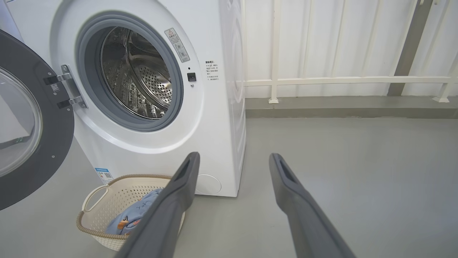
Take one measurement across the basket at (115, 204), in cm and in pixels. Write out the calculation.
Real size: about 22.1 cm
Edge pixels: (93, 236), (138, 174)
Size in pixels = sqrt((138 - 93)^2 + (236 - 174)^2) = 77 px
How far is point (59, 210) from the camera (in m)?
0.69
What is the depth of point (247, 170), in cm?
78.6
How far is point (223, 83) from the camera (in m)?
0.44
